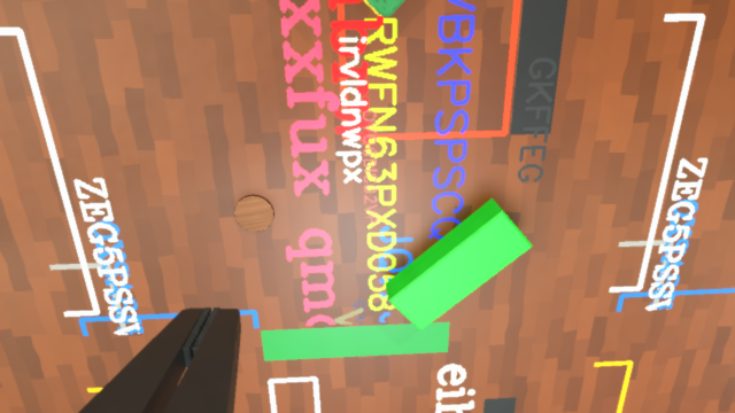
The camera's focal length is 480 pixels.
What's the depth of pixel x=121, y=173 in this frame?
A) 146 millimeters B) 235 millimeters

B)

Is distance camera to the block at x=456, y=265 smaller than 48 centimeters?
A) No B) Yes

B)

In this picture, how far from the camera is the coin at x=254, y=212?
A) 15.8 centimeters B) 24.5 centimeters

B)

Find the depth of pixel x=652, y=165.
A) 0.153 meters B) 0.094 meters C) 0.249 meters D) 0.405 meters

C)

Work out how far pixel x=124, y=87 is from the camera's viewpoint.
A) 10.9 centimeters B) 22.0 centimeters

B)

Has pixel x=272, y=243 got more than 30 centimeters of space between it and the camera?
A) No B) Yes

A)

